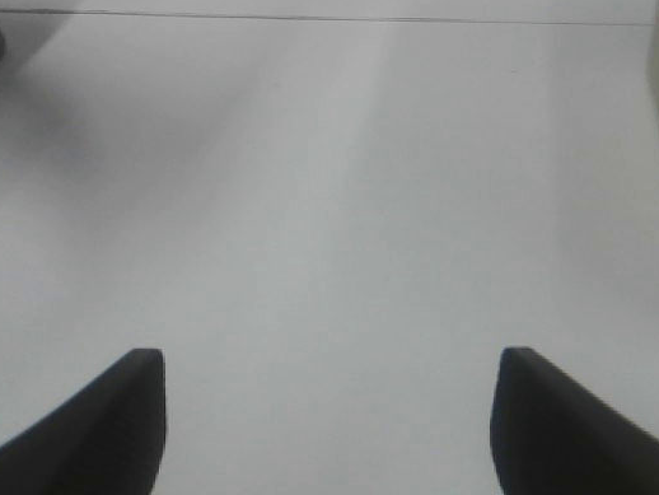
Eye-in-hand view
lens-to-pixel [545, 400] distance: 9.8 cm.
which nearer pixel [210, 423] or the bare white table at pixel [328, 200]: Pixel [210, 423].
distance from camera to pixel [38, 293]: 48.5 cm.
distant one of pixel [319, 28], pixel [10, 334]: Pixel [319, 28].
